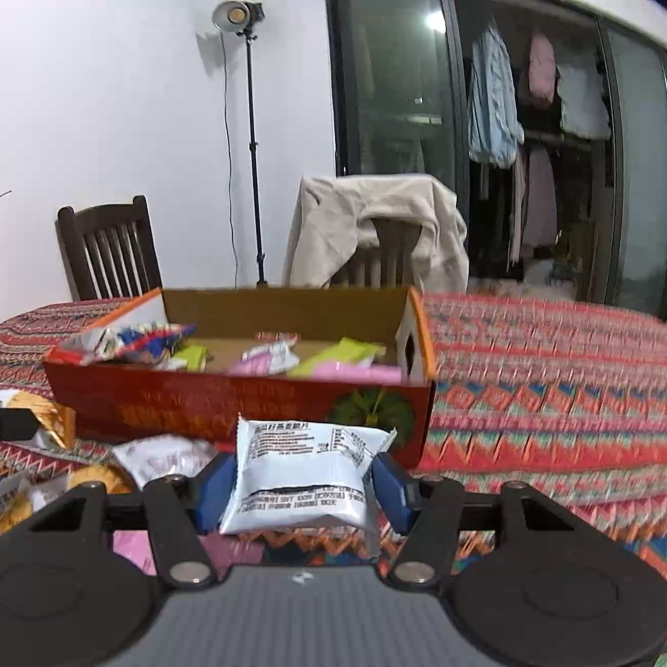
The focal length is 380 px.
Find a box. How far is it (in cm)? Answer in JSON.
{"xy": [119, 401], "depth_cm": 28.0}
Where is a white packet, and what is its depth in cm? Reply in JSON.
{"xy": [301, 473], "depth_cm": 12.3}
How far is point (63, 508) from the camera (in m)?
0.07
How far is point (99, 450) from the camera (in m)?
0.28
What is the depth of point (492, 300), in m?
0.59
